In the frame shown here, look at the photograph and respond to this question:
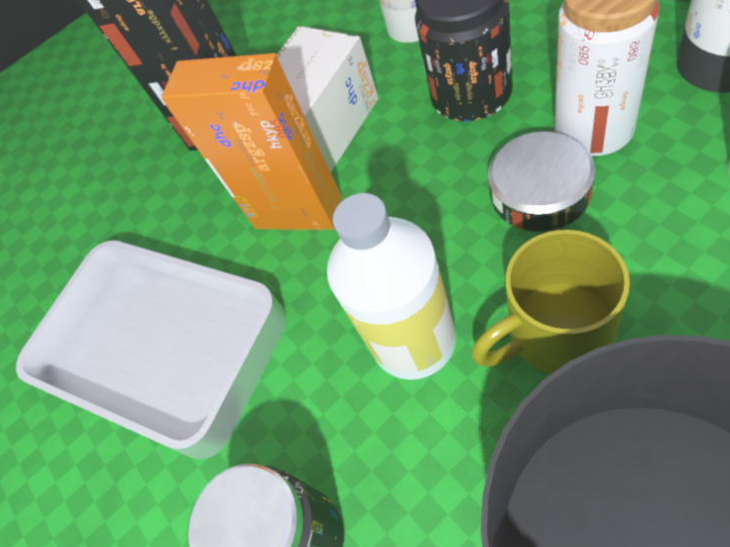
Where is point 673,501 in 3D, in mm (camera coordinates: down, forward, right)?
(144, 370, 195)

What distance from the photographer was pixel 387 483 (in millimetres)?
423

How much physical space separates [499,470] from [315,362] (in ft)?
0.667

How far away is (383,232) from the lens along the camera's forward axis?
32.9 cm

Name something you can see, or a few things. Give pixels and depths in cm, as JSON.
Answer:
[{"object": "jar", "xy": [465, 46], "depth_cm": 49.0}, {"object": "tray", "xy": [156, 346], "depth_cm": 52.8}, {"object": "can", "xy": [541, 181], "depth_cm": 47.5}]

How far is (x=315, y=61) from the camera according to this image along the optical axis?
548mm

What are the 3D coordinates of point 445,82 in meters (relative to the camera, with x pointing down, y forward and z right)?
(-0.171, 0.531, 0.073)

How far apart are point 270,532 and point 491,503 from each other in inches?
4.88

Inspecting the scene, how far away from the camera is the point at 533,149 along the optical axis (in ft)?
1.619

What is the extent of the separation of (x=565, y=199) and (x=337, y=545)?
30.4 cm

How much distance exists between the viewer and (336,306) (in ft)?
1.660

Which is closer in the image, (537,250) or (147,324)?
(537,250)

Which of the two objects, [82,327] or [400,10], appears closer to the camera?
[82,327]

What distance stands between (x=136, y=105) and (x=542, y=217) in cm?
50.1

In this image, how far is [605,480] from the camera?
0.385 m

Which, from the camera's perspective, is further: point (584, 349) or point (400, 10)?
point (400, 10)

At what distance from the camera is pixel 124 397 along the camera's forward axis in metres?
0.509

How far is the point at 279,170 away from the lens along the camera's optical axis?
48.0cm
